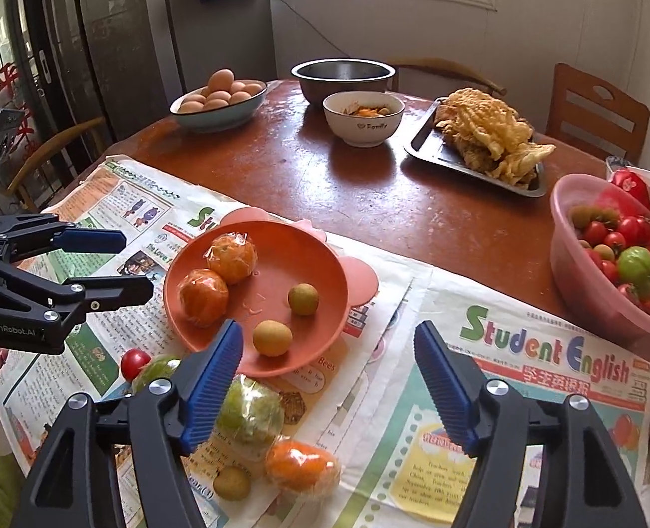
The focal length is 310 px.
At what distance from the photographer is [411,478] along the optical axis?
15.3 centimetres

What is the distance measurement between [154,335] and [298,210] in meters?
0.192

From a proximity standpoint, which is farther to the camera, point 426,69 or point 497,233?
point 426,69

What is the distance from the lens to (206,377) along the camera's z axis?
0.278 ft

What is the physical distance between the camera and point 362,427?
0.179 m

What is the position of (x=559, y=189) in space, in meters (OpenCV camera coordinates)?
(0.230, -0.070, 0.229)

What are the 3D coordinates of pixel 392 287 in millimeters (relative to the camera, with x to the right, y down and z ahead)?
(56, 19, 249)

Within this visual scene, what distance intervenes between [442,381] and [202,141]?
49.9 cm

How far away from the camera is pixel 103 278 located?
133 millimetres

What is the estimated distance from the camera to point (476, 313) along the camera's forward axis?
22.4 cm

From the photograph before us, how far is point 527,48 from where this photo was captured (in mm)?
730

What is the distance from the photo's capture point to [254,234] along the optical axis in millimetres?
275

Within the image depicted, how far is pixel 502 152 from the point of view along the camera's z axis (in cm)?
33.7

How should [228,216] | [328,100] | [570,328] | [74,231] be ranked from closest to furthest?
[74,231] < [570,328] < [228,216] < [328,100]

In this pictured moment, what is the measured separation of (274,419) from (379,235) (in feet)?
0.645

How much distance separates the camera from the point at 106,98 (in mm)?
852

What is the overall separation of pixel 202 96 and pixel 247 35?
0.698 meters

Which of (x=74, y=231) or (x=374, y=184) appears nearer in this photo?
(x=74, y=231)

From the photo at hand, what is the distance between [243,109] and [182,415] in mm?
492

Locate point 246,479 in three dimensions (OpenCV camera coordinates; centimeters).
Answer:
(-4.7, 13.0, 14.6)

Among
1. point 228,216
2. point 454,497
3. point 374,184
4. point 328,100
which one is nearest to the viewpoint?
point 454,497

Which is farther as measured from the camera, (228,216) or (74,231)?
(228,216)

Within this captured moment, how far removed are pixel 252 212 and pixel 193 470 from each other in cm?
22.6
